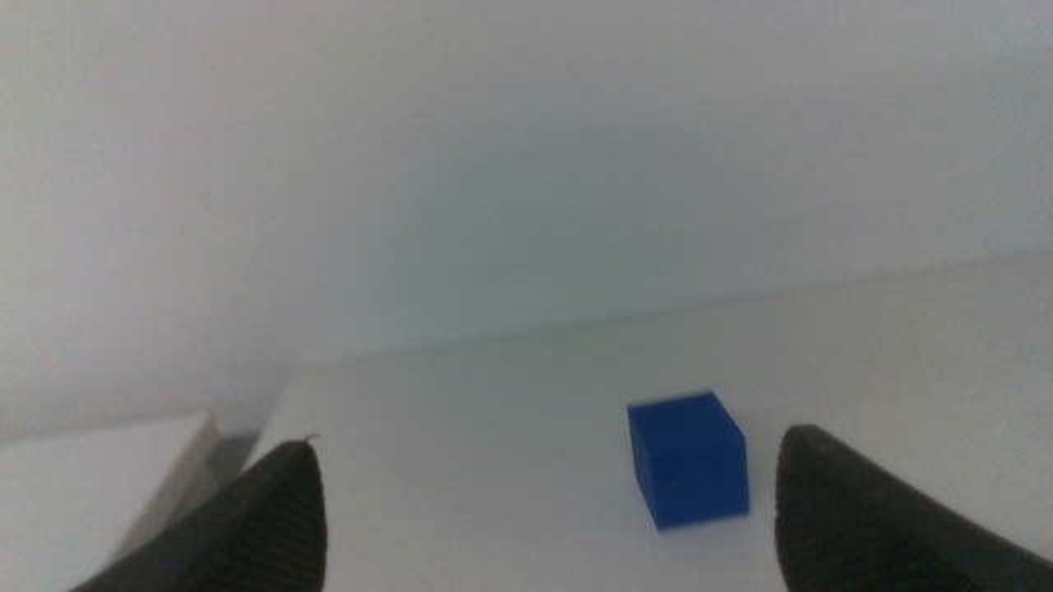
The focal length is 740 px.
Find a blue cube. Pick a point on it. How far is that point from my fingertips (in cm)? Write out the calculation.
Where the fingertips would meet: pixel (550, 490), depth ≈ 11.9 cm
Blue cube: pixel (688, 441), depth ≈ 38.0 cm
Forward = object depth - fingertip depth = 38.0 - 11.9 = 26.1 cm
Right of the fingertips ≈ 7.9 cm
Down from the fingertips ≈ 4.3 cm
Total distance = √(forward² + right² + down²) = √(26.1² + 7.9² + 4.3²) = 27.6 cm
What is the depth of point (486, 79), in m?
0.570
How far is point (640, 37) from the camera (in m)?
0.563
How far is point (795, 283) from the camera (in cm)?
64.6
